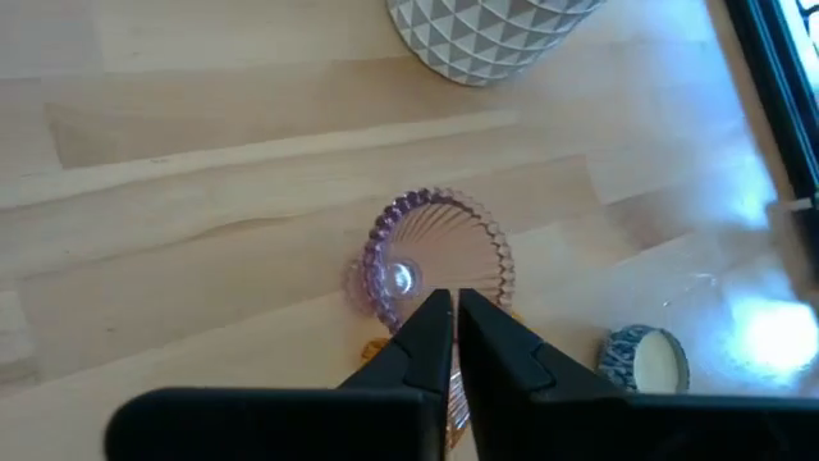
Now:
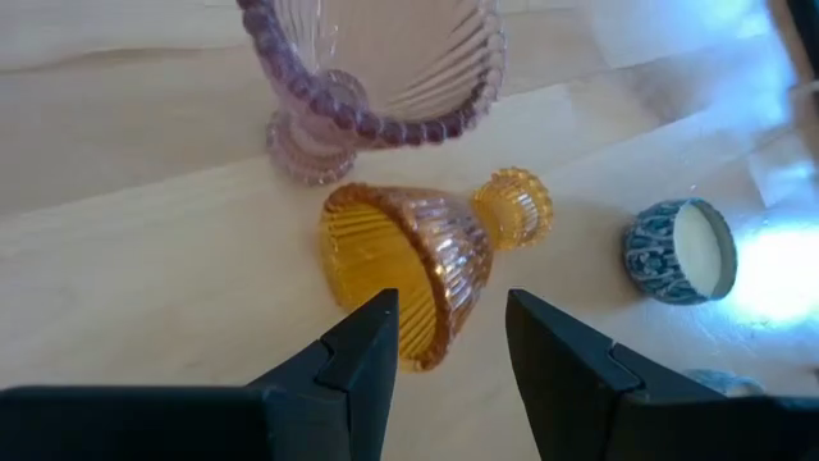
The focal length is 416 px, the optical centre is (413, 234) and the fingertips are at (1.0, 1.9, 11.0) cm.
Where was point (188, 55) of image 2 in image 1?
[289, 221]
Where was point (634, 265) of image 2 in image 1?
[603, 377]
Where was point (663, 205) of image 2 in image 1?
[631, 331]
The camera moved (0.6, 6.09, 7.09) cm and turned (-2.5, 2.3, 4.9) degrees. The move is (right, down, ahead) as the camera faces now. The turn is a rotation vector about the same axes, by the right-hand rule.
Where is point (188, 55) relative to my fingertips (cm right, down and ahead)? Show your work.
Match in image 1: (289, 221)
Lens distortion: small
Corrected for the turn = (289, 221) rotated by (2.5, -2.3, -4.9) degrees = (269, 214)
Disparity in y = 214 − 55 = 159 px
Pixels from centre = 214 − 234 = -20 px
Depth = (focal length × move down − pixels from centre × move ahead) ÷ disparity = (416 × 6.09 − (-20) × 7.09) ÷ 159 = (2533.44 − (-141.8)) ÷ 159 = 2675.24 ÷ 159 = 16.8 cm
Right of the camera = (x − centre x) × depth ÷ focal length = (188 − 413) × 16.8 ÷ 416 = -9.1 cm
Down from the camera = (y − centre y) × depth ÷ focal length = (55 − 234) × 16.8 ÷ 416 = -7.2 cm
Offset = (right, down, depth) − fingertips = (-9.1, -7.2, 16.8) − (1.0, 1.9, 11.0) = (-10.1, -9.1, 5.8) cm
Between the fingers? no
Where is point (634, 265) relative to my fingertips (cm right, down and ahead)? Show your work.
Match in image 1: (603, 377)
Lens distortion: small
Corrected for the turn = (603, 377) rotated by (2.5, -2.3, -4.9) degrees = (591, 339)
Disparity in y = 339 − 265 = 74 px
Pixels from centre = 339 − 234 = 105 px
Depth = (focal length × move down − pixels from centre × move ahead) ÷ disparity = (416 × 6.09 − 105 × 7.09) ÷ 74 = (2533.44 − 744.45) ÷ 74 = 1788.99 ÷ 74 = 24.2 cm
Right of the camera = (x − centre x) × depth ÷ focal length = (634 − 413) × 24.2 ÷ 416 = 12.9 cm
Down from the camera = (y − centre y) × depth ÷ focal length = (265 − 234) × 24.2 ÷ 416 = 1.8 cm
Offset = (right, down, depth) − fingertips = (12.9, 1.8, 24.2) − (1.0, 1.9, 11.0) = (11.9, -0.1, 13.2) cm
Between the fingers? no
